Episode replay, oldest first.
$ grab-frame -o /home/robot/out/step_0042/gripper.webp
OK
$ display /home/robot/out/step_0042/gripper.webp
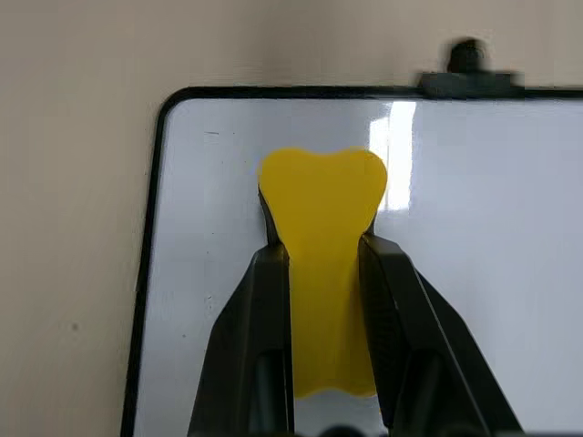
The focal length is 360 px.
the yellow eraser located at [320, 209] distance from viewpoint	9.6 cm
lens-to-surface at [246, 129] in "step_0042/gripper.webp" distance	11.6 cm
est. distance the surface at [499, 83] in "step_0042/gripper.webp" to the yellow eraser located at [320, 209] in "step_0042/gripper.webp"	7.0 cm
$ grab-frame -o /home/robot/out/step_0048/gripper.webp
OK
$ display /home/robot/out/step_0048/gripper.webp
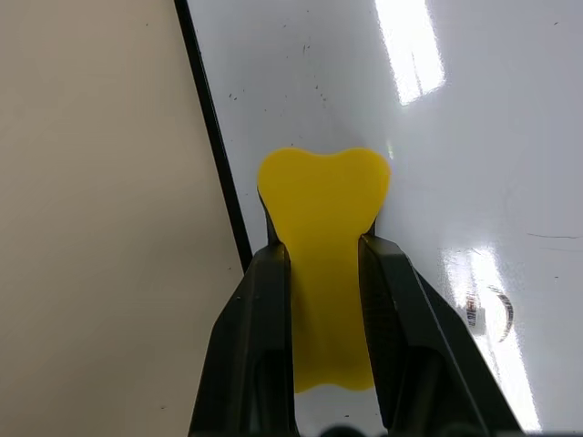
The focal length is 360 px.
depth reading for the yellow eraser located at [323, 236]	9.3 cm
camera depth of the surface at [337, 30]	11.0 cm
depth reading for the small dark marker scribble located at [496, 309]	11.1 cm
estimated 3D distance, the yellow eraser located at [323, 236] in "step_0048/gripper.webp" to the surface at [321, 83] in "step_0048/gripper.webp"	5.1 cm
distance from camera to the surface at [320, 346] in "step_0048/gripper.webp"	9.2 cm
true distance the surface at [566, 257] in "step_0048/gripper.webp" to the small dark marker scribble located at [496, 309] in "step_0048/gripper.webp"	2.5 cm
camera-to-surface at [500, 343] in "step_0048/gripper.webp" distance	11.0 cm
